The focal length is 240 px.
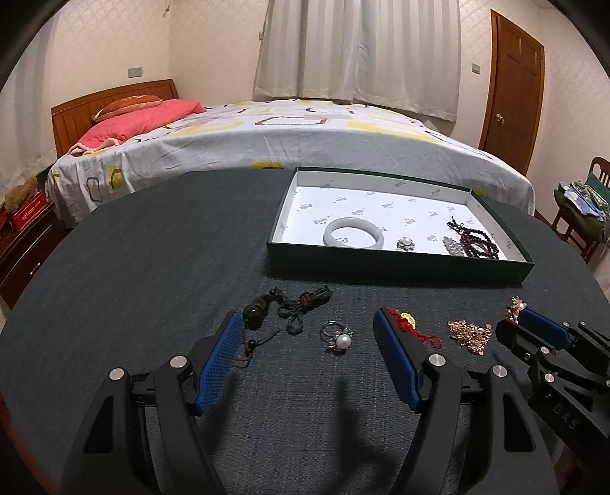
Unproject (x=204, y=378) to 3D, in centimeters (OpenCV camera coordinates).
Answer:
(-3.5, 4.2, 6.6)

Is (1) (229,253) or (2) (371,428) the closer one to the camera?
(2) (371,428)

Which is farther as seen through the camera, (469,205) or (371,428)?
(469,205)

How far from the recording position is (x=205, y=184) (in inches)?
16.88

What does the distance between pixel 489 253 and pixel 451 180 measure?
34.0 centimetres

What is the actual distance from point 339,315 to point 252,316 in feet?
0.234

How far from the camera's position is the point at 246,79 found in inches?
58.75

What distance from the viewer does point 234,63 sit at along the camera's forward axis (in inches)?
54.73

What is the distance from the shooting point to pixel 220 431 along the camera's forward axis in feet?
0.367

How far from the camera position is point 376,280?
0.221 metres

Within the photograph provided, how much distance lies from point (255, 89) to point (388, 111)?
106.6 cm

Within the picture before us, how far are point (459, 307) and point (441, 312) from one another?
0.085 feet

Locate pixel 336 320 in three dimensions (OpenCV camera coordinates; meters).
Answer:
(0.023, 0.054, 0.187)

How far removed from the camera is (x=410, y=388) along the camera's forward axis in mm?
62

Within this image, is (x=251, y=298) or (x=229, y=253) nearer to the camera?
(x=251, y=298)

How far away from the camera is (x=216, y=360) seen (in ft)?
0.255

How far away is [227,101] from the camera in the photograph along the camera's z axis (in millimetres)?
1616

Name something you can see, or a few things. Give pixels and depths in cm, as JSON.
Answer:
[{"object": "white pearl", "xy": [338, 339], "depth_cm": 15.9}]
